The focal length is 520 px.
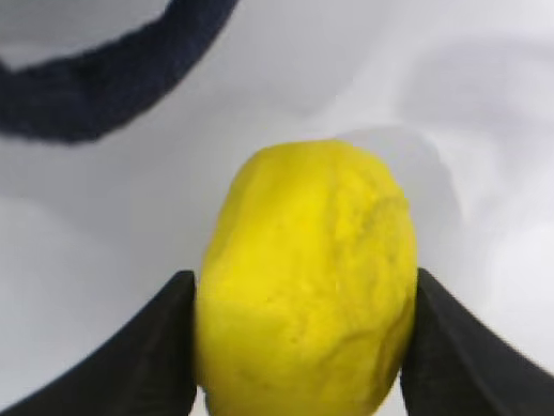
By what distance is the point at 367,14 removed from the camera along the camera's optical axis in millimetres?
168

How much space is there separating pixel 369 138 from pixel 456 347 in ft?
0.278

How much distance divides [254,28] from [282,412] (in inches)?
4.64

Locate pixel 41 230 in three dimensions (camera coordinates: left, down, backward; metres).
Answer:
(0.066, 0.006, -0.151)

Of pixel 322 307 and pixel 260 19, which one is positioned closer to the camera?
pixel 322 307

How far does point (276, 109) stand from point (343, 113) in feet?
0.068

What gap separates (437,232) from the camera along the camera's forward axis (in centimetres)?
15.1

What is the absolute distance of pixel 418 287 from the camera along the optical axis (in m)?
0.106

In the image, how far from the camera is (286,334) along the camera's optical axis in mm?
91

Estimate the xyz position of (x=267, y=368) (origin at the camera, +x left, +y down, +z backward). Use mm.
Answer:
(2, 28, -92)

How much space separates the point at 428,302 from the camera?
99 millimetres

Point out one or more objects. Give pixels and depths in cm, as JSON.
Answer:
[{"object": "lemon", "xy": [307, 301], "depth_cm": 9.1}]

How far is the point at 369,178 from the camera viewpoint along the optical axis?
0.106 metres

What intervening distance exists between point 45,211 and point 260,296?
0.288 feet

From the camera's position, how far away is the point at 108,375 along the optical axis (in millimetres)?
79

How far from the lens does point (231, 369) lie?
0.094m
